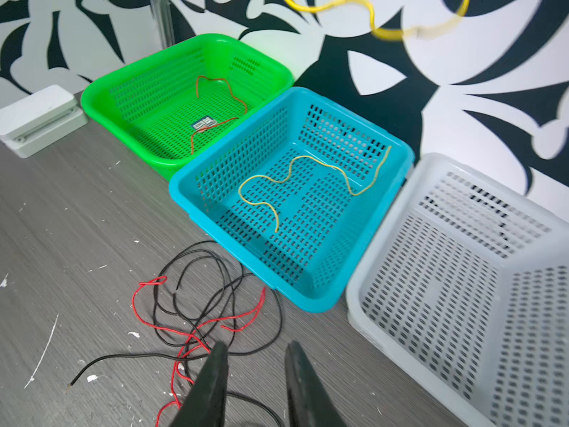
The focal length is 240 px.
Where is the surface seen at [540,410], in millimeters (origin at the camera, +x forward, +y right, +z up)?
(302, 288, -209)

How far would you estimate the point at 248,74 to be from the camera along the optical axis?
0.580 meters

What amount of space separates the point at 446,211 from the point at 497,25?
0.268 m

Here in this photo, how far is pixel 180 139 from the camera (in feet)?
1.603

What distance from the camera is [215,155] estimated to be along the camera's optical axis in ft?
1.194

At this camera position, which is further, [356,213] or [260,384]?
[356,213]

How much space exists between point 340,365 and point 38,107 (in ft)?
2.156

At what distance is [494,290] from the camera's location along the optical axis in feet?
1.442

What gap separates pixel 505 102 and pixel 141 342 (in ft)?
2.092

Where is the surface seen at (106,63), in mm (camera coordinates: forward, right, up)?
(593, -475, 373)

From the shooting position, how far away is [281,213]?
0.440m

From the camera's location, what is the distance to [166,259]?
1.188ft

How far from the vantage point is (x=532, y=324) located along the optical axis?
37.7 cm

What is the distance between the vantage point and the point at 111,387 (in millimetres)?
270

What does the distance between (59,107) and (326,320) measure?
596mm

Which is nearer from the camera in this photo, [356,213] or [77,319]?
[77,319]

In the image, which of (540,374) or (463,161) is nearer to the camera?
(540,374)
